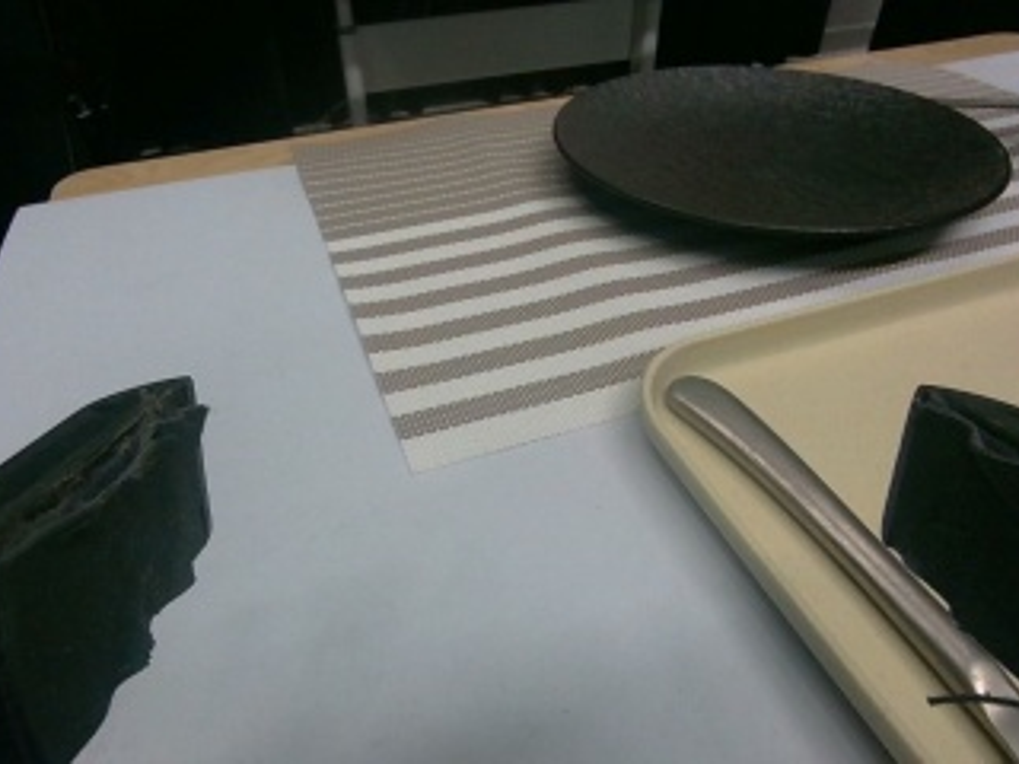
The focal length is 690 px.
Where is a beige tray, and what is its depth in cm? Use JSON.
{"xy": [921, 335], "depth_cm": 24.2}
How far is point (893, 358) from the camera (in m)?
0.23
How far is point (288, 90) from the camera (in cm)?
157.7
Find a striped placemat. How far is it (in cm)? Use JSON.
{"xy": [491, 300], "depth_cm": 27.3}
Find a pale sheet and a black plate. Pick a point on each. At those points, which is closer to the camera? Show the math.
Pale sheet: pixel (173, 319), depth: about 26.9 cm
Black plate: pixel (781, 151), depth: about 35.7 cm
Comparison: 26.9 < 35.7
Closer to the camera: pale sheet
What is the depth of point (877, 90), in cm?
38.2
